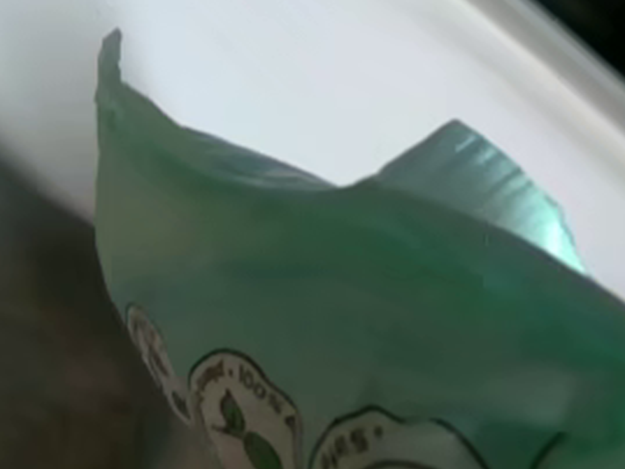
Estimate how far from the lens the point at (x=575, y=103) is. 41.8 cm, roughly.
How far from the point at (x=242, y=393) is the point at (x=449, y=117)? Best guess: 38.7 cm.
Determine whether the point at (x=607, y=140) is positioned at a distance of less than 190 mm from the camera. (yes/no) no
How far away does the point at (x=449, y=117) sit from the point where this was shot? The depth is 44.2 cm.
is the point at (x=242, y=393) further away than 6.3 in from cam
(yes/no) no
